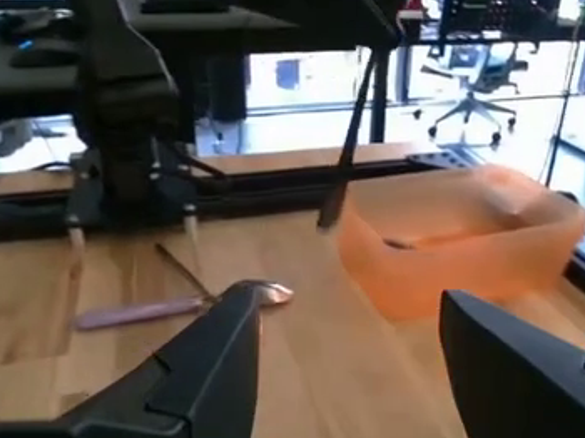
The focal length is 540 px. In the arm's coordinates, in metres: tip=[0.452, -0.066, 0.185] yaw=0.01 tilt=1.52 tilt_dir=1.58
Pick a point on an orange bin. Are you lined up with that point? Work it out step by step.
Orange bin: pixel (462, 256)
Going straight down, the gripper lands: below the image
Error right in the image: about 0.105 m
Error up in the image: about 0.275 m
Image right, in the arm's axes = (cos(yaw), sin(yaw)) = (cos(0.01), sin(0.01)) = (1.000, 0.010)
Image up, in the arm's axes = (-sin(yaw), cos(yaw)) = (-0.010, 1.000)
Move = error right * image right + error up * image up = 0.105 * (1.000, 0.010) + 0.275 * (-0.010, 1.000) = (0.102, 0.276) m
New position = tip + move = (0.452, -0.066) + (0.102, 0.276) = (0.554, 0.210) m
Length of the move = sqrt(0.102^2 + 0.276^2) = 0.294 m
Lined up (within 0.02 m)? 0.294 >= 0.02, so no
